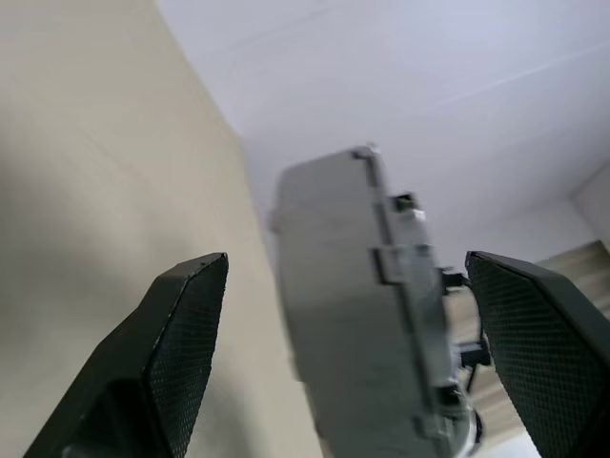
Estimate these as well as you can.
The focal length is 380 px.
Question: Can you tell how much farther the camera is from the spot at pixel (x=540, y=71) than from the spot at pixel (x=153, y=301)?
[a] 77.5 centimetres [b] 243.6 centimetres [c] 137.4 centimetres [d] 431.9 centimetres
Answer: a

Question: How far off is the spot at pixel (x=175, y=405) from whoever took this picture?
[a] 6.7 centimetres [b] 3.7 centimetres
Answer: a

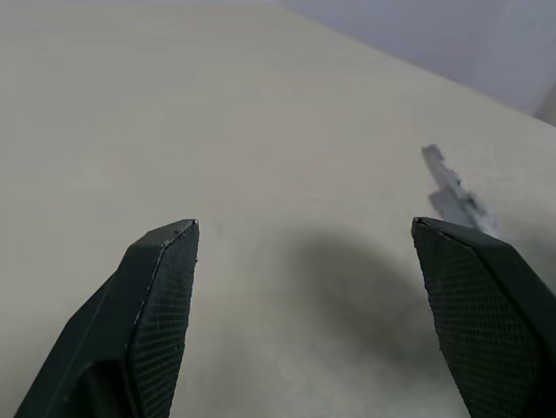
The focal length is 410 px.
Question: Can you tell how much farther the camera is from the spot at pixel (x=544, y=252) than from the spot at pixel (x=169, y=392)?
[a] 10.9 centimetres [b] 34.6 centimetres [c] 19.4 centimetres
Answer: c

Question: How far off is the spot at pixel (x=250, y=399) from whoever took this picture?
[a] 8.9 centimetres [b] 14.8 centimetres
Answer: b

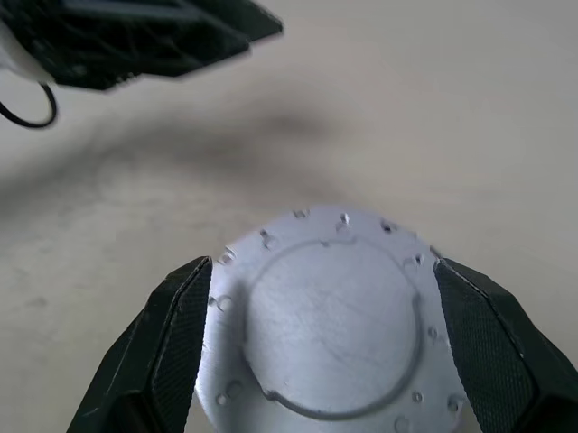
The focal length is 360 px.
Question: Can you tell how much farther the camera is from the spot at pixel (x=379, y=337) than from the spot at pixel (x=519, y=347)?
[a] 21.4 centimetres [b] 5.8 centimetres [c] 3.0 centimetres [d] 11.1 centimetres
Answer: c

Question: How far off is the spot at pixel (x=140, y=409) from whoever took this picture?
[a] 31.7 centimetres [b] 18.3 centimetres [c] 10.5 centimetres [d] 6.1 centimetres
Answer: d

